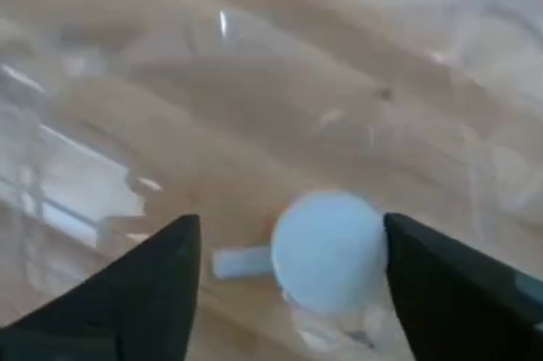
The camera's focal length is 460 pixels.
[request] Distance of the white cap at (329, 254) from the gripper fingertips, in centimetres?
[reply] 1.1 centimetres
